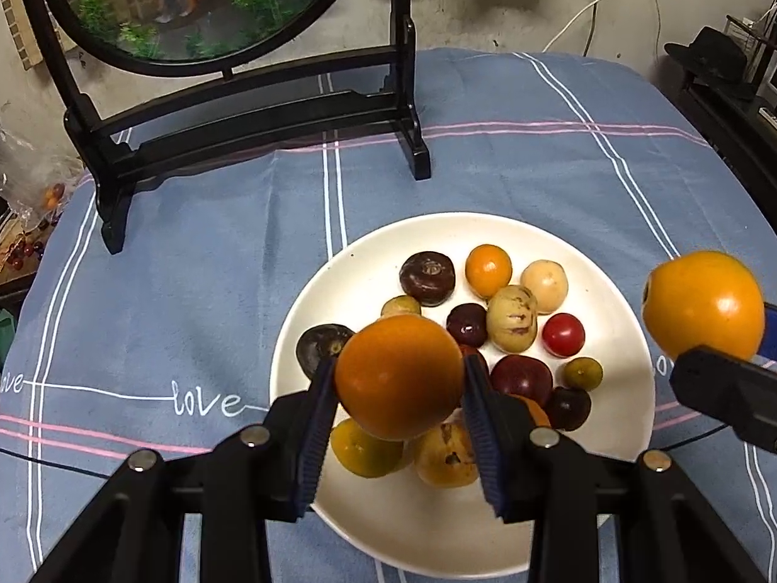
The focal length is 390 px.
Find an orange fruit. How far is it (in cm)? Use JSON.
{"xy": [399, 372], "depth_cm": 10.0}
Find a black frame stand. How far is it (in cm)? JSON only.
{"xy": [123, 170], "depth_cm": 34.5}
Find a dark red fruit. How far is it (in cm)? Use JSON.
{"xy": [522, 375], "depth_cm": 21.3}
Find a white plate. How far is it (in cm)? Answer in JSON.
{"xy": [427, 531], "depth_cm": 18.9}
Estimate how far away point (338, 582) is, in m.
0.175
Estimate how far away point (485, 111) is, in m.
0.427
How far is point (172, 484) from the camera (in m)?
0.063
